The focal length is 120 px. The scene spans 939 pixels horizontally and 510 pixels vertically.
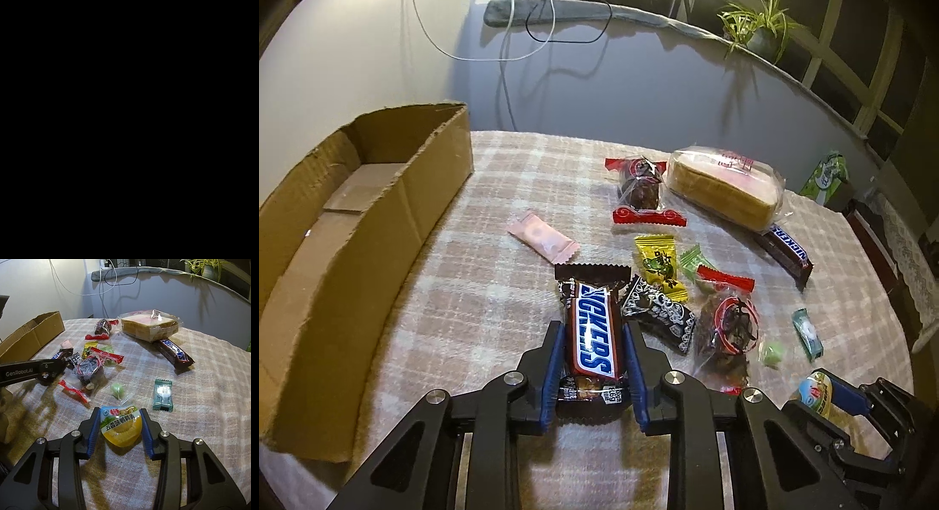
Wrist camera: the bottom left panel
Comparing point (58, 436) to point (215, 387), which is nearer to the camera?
point (58, 436)

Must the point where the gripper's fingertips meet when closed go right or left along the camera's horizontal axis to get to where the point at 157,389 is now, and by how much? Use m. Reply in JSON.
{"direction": "right", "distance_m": 0.048}

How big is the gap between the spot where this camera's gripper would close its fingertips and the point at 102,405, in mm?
25

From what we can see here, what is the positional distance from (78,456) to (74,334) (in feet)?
0.939

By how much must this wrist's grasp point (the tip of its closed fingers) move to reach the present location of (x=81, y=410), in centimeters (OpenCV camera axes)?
(-4.8, -0.1, 0.7)

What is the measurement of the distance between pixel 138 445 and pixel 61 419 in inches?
3.77

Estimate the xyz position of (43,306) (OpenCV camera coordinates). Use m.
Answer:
(-0.360, -0.348, 0.348)

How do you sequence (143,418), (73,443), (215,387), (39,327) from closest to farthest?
(73,443) < (143,418) < (215,387) < (39,327)

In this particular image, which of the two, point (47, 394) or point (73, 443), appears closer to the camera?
point (73, 443)

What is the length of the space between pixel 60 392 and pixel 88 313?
2.383 ft

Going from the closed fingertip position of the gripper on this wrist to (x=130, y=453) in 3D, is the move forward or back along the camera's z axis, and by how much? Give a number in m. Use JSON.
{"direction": "back", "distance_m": 0.025}

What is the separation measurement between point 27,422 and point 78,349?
0.169 m

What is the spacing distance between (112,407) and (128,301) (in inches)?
27.74

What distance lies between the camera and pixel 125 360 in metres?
0.192

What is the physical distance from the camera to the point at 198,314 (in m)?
0.494

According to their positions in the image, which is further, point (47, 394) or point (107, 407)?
point (47, 394)

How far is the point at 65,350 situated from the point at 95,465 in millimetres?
195

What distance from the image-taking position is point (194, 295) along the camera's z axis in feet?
1.384

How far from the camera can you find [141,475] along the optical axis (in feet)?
0.293

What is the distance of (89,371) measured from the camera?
0.146m

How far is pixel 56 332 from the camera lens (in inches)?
10.42

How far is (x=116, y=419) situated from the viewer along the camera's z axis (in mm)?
102

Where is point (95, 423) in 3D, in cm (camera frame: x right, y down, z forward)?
(-2.4, 3.2, 9.2)

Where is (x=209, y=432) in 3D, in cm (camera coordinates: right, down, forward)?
(10.1, 5.7, 10.7)

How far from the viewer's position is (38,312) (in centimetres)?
33.8

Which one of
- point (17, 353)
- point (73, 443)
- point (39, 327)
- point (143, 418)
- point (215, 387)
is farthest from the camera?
point (39, 327)

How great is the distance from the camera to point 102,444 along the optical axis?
0.364ft
